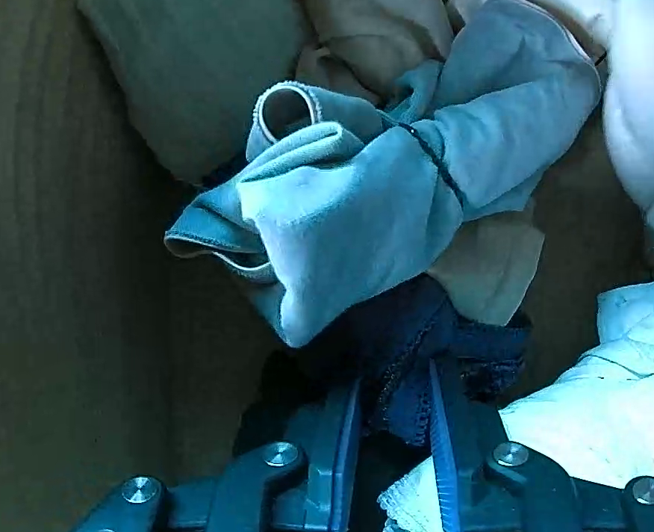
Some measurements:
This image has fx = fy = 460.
Q1. closer one? the spot at (x=387, y=143) / the spot at (x=91, y=495)
Answer in a sentence.
A1. The closer one is the spot at (x=387, y=143).

Q2. closer one? the spot at (x=479, y=39) / the spot at (x=563, y=394)
Answer in a sentence.
A2. The closer one is the spot at (x=563, y=394).

Q3. closer one? the spot at (x=422, y=379) / the spot at (x=194, y=458)
Answer in a sentence.
A3. The closer one is the spot at (x=422, y=379).

Q4. Less than 0.4 m from the camera: is that where the spot at (x=568, y=193) is? Reply YES or NO.
A4. YES.

